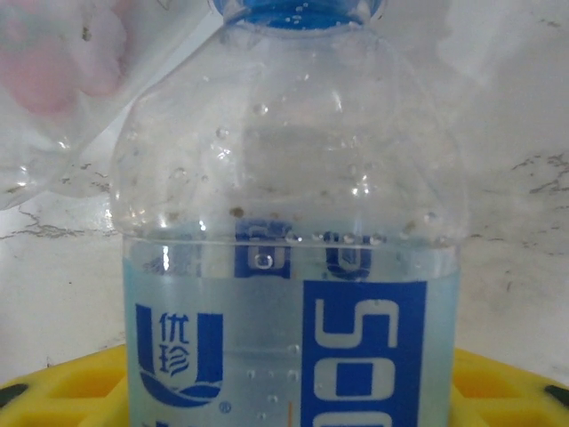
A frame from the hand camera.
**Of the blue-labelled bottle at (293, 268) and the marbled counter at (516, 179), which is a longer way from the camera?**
The marbled counter is farther.

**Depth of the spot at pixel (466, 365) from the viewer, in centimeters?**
Its depth is about 7.2 centimetres.

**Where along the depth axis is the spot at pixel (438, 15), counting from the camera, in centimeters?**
Its depth is about 9.2 centimetres.

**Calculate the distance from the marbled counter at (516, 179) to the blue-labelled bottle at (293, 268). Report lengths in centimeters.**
roughly 7.7 centimetres

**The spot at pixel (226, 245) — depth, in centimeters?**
5.5 centimetres or so.

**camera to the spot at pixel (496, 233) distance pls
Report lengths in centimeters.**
It's about 9.7 centimetres away.

